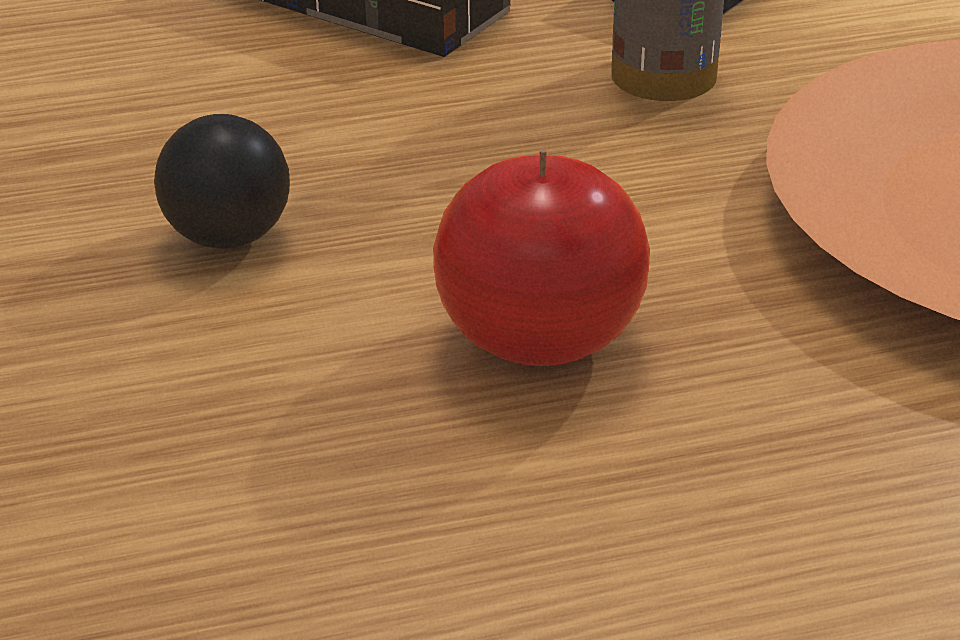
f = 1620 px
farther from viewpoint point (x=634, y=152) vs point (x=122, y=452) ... Point (x=634, y=152).
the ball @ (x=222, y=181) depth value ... 657 millimeters.
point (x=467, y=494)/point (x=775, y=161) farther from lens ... Point (x=775, y=161).
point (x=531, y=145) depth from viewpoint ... 763 millimeters.
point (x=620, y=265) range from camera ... 590 millimeters.
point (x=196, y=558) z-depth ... 547 millimeters.
